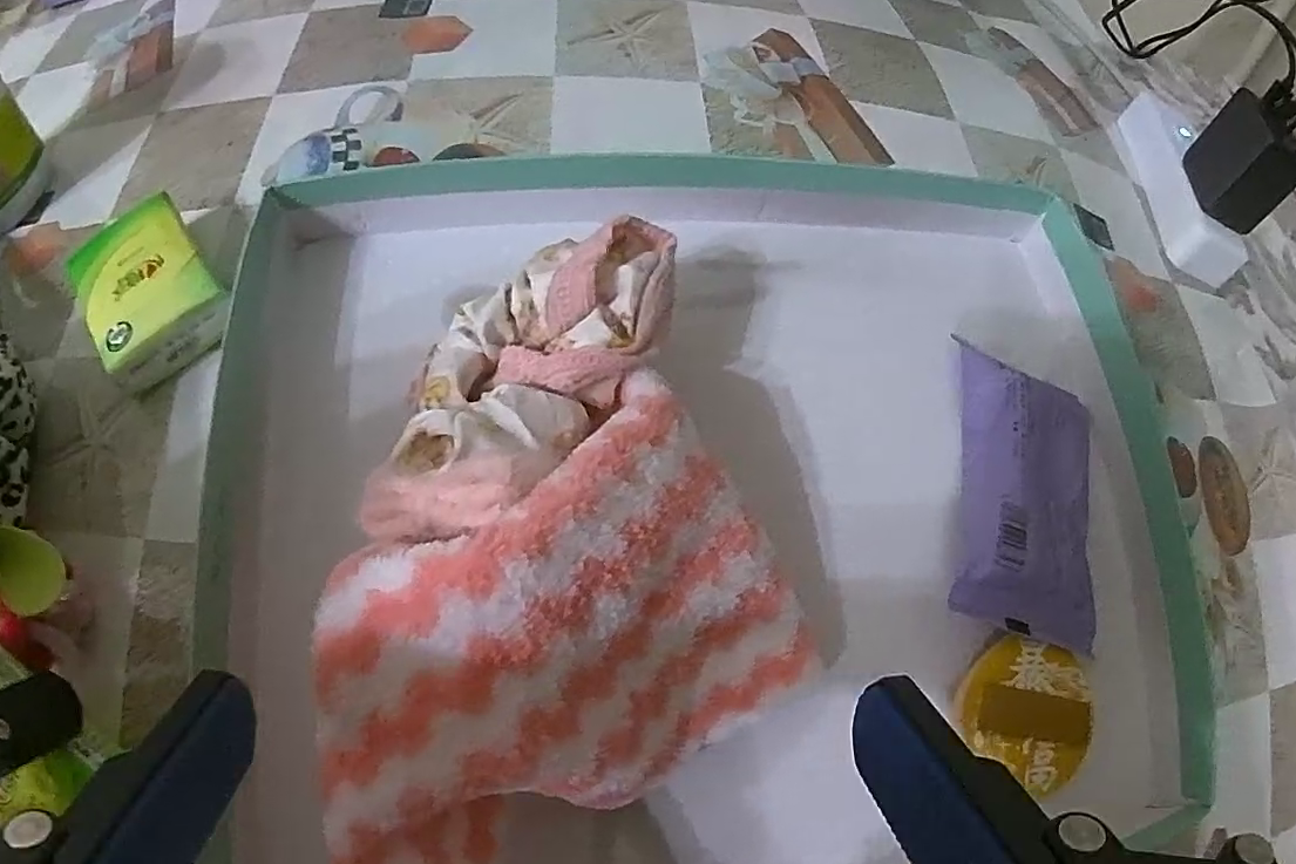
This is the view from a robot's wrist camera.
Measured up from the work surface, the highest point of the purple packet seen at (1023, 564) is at 2.6 cm.
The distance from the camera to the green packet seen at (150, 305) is 20.6 cm.
